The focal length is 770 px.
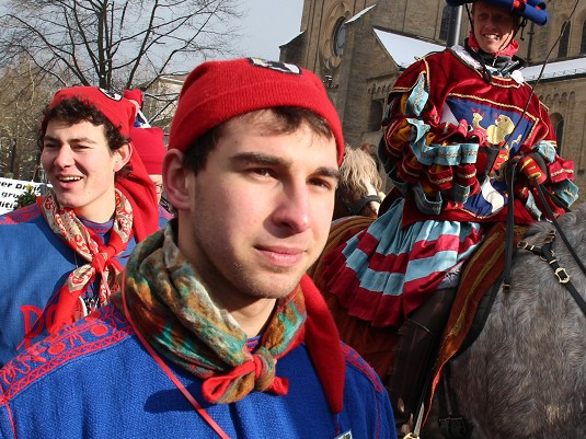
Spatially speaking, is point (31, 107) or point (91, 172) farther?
point (31, 107)

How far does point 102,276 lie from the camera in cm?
304

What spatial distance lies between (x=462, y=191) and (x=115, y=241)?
1.62 m

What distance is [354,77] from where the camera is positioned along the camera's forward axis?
137 ft

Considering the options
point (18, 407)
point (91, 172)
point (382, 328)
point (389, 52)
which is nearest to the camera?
point (18, 407)

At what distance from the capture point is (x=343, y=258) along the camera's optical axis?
4283mm

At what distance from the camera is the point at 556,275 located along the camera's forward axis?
11.1 feet

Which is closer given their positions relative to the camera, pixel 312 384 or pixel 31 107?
pixel 312 384

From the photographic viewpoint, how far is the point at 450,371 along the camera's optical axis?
3567mm

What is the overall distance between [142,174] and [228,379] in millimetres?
2429

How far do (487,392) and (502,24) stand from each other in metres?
1.92

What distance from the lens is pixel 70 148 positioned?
3.14m

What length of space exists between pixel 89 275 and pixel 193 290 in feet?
5.81

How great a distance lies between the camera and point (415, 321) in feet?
12.0

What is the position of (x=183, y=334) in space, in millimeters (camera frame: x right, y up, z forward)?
(-184, -197, 1355)

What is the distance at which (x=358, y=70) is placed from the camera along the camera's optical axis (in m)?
41.9

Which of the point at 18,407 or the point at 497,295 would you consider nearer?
the point at 18,407

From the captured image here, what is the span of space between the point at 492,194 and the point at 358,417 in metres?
2.60

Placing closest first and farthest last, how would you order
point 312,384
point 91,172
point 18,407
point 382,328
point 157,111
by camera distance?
point 18,407 → point 312,384 → point 91,172 → point 382,328 → point 157,111

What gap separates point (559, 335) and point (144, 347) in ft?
7.69

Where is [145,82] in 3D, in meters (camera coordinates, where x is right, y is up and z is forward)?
(-5.44, 5.11, 30.12)

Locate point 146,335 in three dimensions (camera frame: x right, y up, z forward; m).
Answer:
(-0.25, -0.20, 1.37)

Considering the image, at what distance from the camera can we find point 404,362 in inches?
143
